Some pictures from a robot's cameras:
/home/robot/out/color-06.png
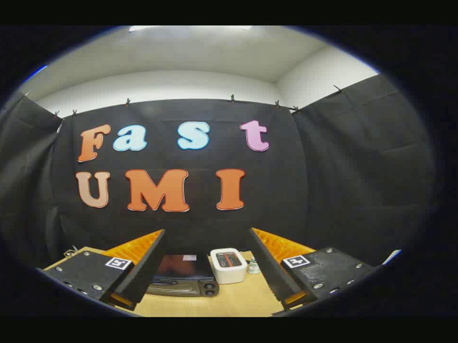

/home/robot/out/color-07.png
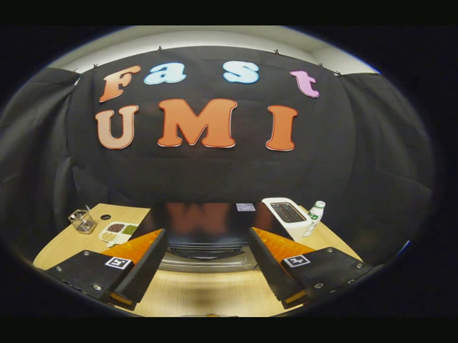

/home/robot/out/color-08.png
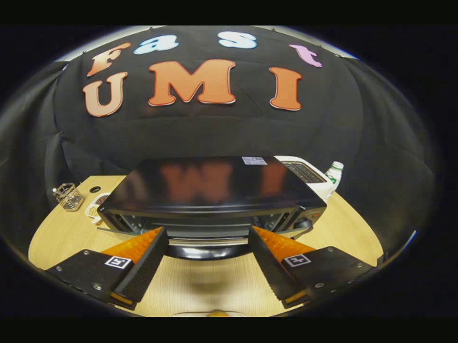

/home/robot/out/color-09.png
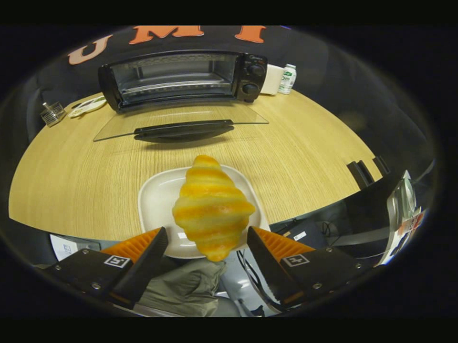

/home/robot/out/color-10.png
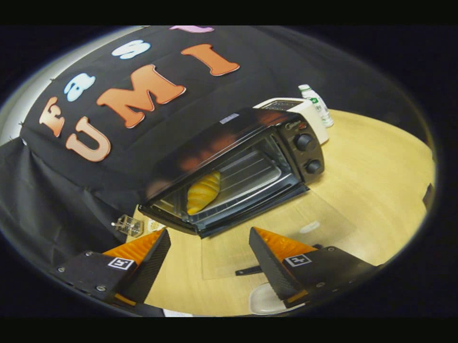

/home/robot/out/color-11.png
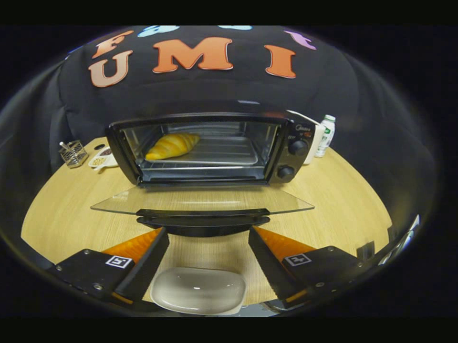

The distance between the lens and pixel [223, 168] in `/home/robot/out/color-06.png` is 93 cm.
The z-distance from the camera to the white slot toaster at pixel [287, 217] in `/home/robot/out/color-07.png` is 46 cm.
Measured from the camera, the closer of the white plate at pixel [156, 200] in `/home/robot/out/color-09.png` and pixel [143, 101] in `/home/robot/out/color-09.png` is the white plate at pixel [156, 200] in `/home/robot/out/color-09.png`.
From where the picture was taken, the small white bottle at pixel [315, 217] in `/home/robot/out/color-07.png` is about 50 cm away.
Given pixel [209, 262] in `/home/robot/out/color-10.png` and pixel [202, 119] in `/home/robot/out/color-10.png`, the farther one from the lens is pixel [202, 119] in `/home/robot/out/color-10.png`.
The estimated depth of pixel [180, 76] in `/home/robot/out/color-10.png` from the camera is 58 cm.
